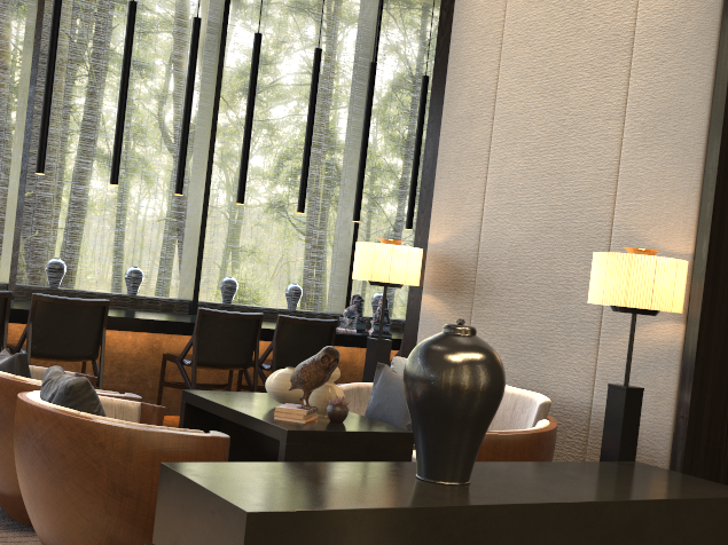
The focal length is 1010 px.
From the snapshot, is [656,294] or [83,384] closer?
[83,384]

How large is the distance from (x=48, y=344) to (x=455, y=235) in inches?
99.0

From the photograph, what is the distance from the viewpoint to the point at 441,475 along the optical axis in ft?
9.78

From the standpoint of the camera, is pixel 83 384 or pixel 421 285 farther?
pixel 421 285

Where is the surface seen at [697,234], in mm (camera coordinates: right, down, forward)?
(1382, -159, 4180)

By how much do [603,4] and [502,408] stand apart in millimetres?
1957

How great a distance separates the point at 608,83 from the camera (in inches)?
186

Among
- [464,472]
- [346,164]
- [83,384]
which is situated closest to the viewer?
[464,472]

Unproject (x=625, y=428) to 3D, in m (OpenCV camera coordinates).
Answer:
(1.04, 0.62, 4.01)

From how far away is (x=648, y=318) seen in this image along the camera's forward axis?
14.3ft

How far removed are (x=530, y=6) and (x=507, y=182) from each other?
2.99ft

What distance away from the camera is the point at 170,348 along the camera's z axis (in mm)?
7256

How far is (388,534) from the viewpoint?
259cm

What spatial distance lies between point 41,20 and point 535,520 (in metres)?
6.39

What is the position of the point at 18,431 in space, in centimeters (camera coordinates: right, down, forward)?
(-110, 51, 326)

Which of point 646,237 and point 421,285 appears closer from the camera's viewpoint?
point 646,237

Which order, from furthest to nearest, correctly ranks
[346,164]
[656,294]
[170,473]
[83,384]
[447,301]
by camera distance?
[346,164], [447,301], [656,294], [83,384], [170,473]

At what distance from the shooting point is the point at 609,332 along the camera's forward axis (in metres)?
4.54

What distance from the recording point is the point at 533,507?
2844 millimetres

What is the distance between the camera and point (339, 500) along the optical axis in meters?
2.61

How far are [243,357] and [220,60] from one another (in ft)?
10.0

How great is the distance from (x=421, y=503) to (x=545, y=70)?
3010mm

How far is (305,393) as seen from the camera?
13.1ft
